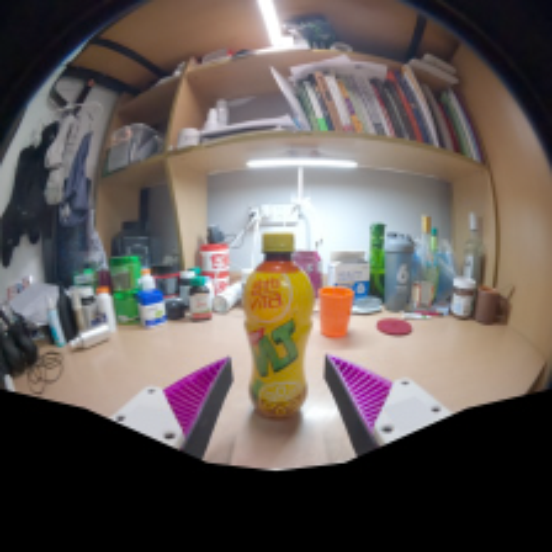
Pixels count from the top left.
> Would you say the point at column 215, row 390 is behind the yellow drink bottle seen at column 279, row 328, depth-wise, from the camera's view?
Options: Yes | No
No
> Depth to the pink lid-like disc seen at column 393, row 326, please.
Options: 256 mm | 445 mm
445 mm
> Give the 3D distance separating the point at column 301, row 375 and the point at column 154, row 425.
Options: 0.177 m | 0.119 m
0.177 m
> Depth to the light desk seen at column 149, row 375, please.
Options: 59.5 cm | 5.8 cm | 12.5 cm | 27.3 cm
27.3 cm
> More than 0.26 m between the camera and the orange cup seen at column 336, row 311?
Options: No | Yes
Yes
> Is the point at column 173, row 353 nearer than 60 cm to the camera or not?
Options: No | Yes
Yes
